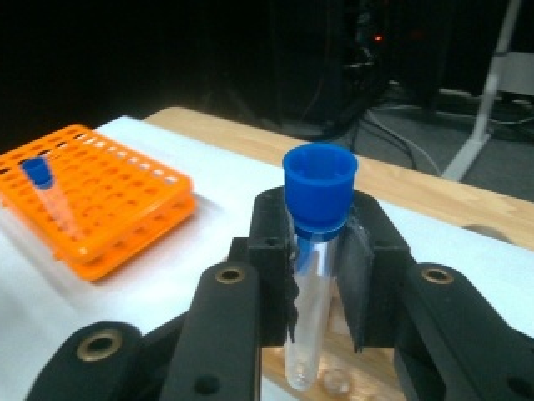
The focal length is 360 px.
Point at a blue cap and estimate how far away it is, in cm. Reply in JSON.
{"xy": [319, 164], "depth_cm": 7.2}
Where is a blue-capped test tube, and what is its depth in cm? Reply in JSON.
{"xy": [34, 167], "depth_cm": 24.5}
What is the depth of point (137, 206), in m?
0.320
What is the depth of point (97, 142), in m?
0.429
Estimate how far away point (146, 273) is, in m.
0.322
